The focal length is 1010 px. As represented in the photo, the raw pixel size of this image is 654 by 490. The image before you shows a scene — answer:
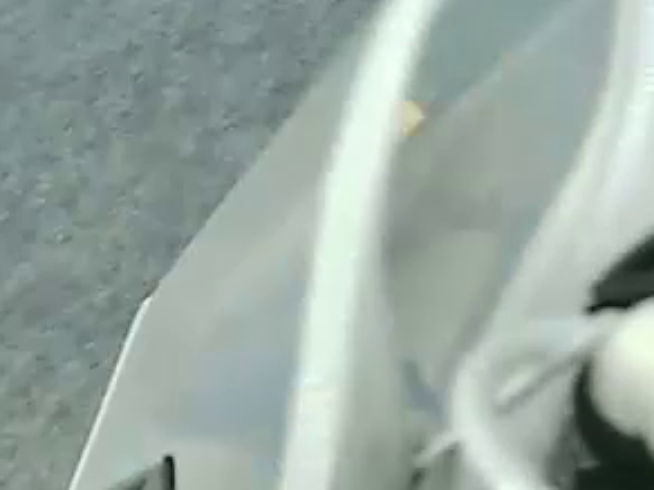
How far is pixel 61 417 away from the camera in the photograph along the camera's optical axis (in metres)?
0.289

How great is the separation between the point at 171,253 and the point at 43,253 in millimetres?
44

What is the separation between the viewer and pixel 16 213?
0.332 metres

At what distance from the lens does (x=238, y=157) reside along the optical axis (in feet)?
1.061

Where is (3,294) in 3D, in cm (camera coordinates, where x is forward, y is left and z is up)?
(31.6, 10.3, -1.6)

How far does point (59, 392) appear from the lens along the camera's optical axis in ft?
0.963

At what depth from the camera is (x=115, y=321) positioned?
0.302m

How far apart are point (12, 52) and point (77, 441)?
0.159m

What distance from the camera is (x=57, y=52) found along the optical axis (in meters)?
0.365

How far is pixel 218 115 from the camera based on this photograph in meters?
0.334

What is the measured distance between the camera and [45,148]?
343mm

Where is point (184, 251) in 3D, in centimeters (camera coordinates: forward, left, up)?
(30.8, 4.4, -0.2)

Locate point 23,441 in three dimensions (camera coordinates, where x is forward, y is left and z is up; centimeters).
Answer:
(28.8, 8.8, -5.7)

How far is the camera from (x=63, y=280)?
0.314 m
